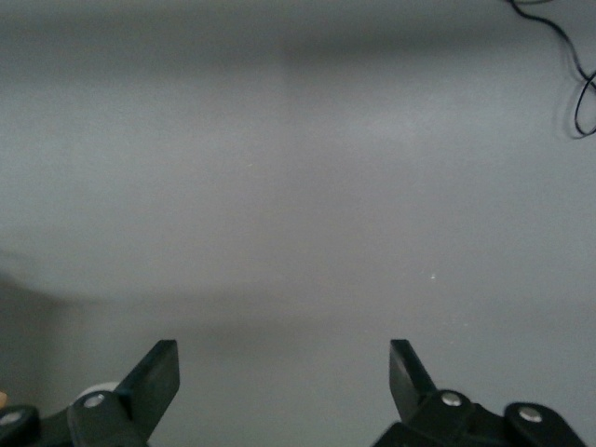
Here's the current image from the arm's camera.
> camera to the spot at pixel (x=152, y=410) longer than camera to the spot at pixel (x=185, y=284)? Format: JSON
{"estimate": false}
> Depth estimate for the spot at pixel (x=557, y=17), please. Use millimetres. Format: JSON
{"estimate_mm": 474}
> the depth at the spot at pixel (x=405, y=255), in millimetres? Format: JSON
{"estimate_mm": 521}
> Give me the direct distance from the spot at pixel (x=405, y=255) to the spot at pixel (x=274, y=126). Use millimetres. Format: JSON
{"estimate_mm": 264}
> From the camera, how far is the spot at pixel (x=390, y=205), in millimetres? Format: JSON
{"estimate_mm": 514}
